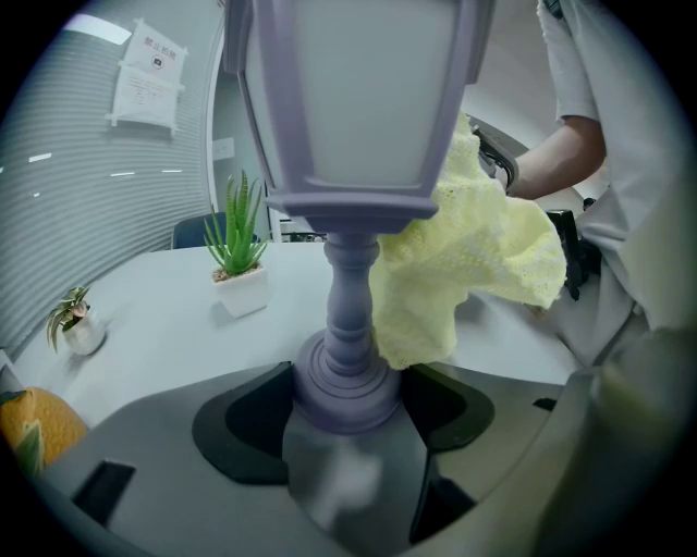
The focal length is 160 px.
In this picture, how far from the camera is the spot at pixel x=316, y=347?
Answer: 10.1 cm
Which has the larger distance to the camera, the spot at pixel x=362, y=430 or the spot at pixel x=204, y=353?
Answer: the spot at pixel x=204, y=353
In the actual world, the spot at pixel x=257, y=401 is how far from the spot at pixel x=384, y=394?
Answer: 6.5 cm
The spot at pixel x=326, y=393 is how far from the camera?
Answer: 7.8 cm
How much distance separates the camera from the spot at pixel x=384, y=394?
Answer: 7.9 cm
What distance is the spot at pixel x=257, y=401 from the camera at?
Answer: 4.8 cm
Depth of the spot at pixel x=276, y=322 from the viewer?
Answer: 15.2 cm
